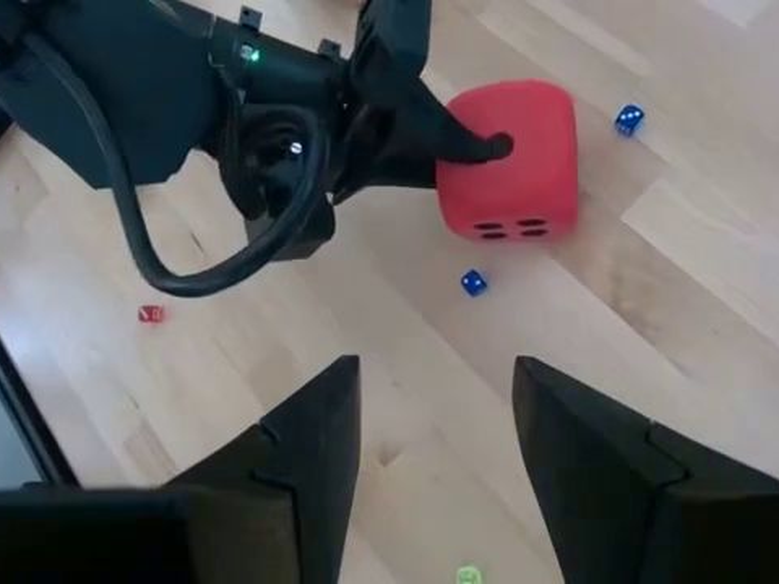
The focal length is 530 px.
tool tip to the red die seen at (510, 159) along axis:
19.9 centimeters
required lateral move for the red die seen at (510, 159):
right
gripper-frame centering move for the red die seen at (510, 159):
right: 5.3 centimeters, up: 2.1 centimeters
